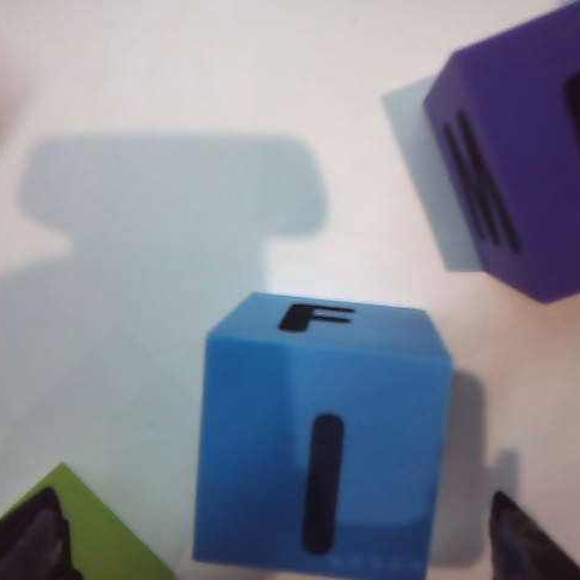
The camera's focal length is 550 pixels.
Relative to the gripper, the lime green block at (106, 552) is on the left.
